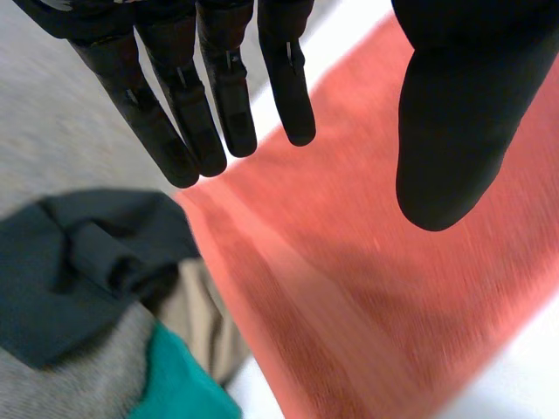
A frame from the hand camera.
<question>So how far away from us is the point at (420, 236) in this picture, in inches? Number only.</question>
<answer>8.7</answer>
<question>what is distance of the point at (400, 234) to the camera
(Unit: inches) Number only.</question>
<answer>9.0</answer>
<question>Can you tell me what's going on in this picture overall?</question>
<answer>A black robotic hand hovers over a red-orange towel spread out on a white surface. To the left is a blurry heap of cloth in black, grey, beige and teal, with a grey background behind it.</answer>
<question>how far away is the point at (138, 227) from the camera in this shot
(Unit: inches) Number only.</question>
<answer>13.3</answer>
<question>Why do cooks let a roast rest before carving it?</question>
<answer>Resting helps the meat hold on to its juices, so fewer run out when it's cut.</answer>
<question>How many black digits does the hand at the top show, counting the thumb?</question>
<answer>Five, counting the thumb.</answer>
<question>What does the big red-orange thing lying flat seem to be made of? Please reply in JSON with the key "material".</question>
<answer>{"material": "fabric"}</answer>
